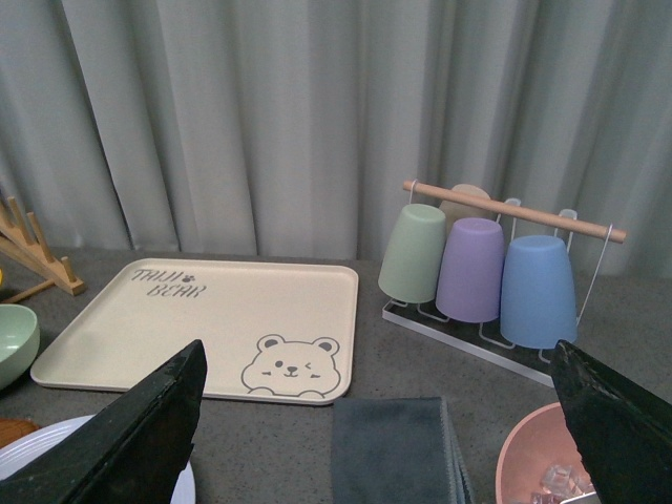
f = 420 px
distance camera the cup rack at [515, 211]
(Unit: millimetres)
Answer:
approx. 477 millimetres
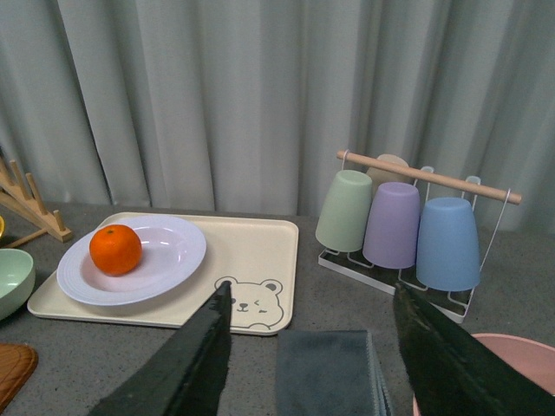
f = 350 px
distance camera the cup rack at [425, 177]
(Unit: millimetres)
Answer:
approx. 481 millimetres
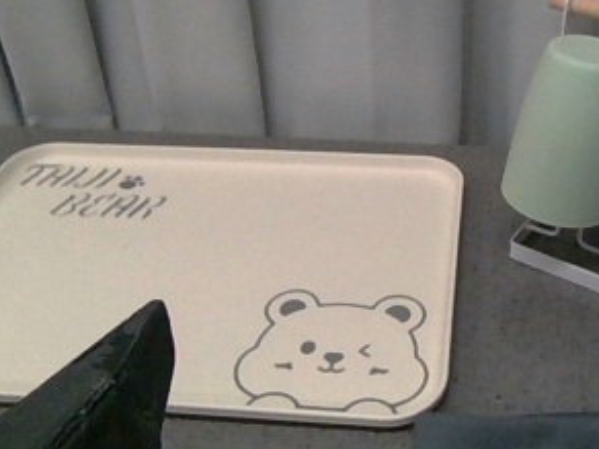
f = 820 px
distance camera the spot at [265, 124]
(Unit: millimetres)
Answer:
approx. 749 millimetres
